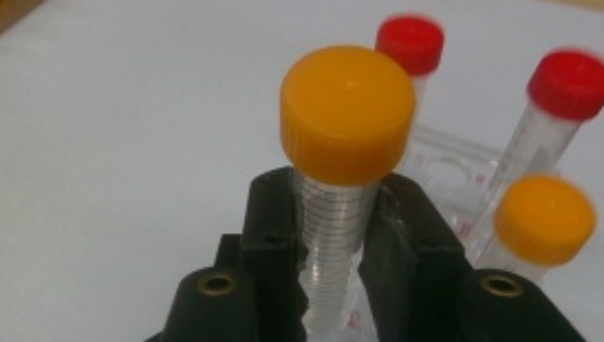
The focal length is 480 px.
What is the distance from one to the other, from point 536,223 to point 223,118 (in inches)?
8.71

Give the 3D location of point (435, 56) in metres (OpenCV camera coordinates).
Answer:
(0.041, -0.035, 0.149)

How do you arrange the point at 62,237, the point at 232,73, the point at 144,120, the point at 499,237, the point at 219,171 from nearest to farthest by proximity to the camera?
the point at 499,237 < the point at 62,237 < the point at 219,171 < the point at 144,120 < the point at 232,73

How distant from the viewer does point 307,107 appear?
0.058m

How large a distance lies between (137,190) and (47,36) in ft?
0.569

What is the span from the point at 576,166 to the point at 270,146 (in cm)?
17.9

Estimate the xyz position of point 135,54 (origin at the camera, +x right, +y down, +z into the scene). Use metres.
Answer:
(-0.120, -0.084, 0.343)

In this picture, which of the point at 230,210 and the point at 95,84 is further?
the point at 95,84

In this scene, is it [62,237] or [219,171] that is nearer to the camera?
[62,237]

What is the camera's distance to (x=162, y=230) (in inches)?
9.78

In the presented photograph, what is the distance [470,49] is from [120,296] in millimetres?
286

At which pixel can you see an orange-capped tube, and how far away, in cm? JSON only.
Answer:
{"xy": [541, 221], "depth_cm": 11.3}

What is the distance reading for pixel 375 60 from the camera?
6.2 cm

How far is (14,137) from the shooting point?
11.34 inches

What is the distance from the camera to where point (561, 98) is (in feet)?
0.455

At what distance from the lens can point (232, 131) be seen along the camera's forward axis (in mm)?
296

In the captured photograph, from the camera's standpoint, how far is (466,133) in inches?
11.79

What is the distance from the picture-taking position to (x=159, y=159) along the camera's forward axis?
279 mm
